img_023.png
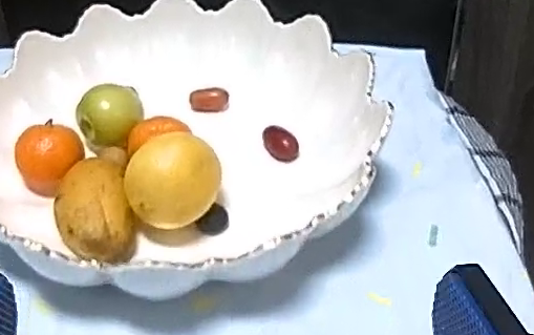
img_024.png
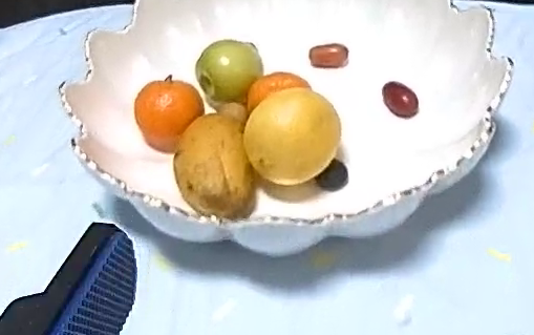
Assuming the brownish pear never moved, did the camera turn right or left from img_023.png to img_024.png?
left
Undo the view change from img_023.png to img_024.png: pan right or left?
right
